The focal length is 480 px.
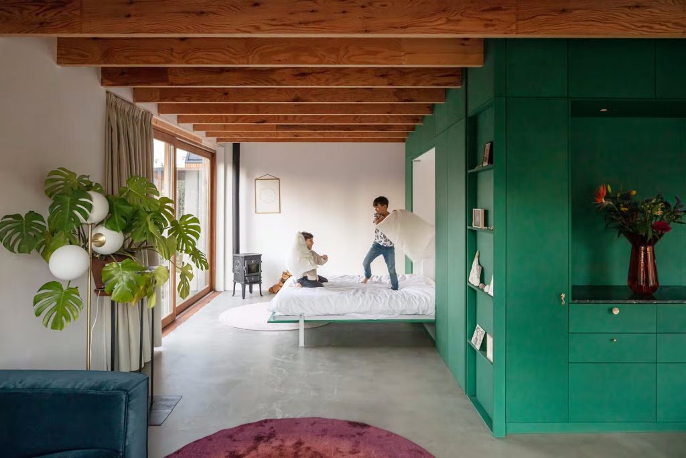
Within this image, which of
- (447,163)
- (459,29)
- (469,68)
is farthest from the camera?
(447,163)

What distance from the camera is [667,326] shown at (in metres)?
3.13

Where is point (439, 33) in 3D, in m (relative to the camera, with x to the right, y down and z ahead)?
(0.51, -1.04, 2.55)

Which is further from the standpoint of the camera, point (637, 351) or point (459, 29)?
point (637, 351)

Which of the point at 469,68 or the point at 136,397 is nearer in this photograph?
the point at 136,397

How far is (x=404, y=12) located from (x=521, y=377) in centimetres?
233

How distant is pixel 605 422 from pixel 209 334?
411 centimetres

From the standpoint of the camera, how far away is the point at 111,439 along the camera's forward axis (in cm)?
207

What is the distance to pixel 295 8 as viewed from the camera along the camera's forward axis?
252cm

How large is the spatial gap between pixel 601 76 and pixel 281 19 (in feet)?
6.73

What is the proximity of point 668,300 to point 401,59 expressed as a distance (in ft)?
7.71

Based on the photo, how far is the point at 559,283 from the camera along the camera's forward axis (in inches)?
122

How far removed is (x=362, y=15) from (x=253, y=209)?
609 centimetres

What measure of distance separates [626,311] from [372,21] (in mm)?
2390

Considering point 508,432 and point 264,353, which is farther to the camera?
point 264,353

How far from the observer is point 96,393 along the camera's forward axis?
210 cm

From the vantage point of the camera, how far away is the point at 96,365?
3.91 m

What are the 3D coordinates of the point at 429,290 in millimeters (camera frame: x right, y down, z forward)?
(987, 694, 5492)

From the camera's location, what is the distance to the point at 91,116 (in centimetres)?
382

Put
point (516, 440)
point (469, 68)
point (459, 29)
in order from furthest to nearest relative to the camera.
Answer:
point (469, 68) → point (516, 440) → point (459, 29)

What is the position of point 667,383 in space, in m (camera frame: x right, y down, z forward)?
(2.12, 1.00, 3.15)

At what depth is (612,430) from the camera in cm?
315

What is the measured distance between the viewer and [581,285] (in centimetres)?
362
